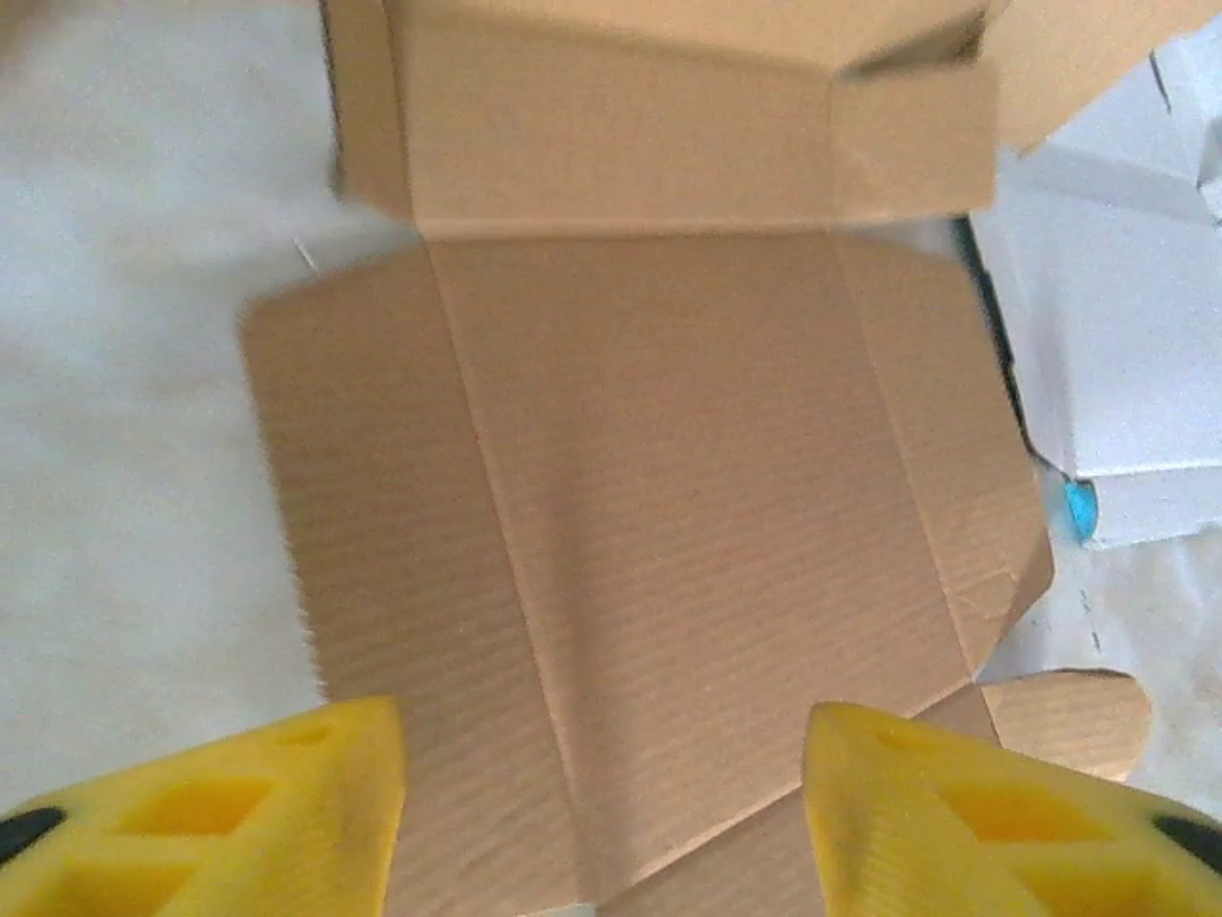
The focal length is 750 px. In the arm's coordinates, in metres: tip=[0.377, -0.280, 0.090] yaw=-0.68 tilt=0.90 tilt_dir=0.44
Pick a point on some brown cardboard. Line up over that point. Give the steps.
Brown cardboard: at (631, 501)
Spot straight below the gripper: (426, 730)
Error right in the picture ≈ 0.049 m
Error up in the picture ≈ 0.057 m
Picture right, in the arm's axes = (cos(yaw), sin(yaw)) = (cos(-0.68), sin(-0.68)) = (0.778, -0.629)
Picture up, in the arm's axes = (-sin(yaw), cos(yaw)) = (0.629, 0.778)
Move = error right × picture right + error up × picture up = 0.049 × (0.778, -0.629) + 0.057 × (0.629, 0.778) = (0.074, 0.014) m
Goal = tip + move = (0.377, -0.280) + (0.074, 0.014) = (0.451, -0.266) m
Distance to move = √(0.074² + 0.014²) = 0.075 m
Already lined up (within 0.02 m)? 0.075 ≥ 0.02, so no
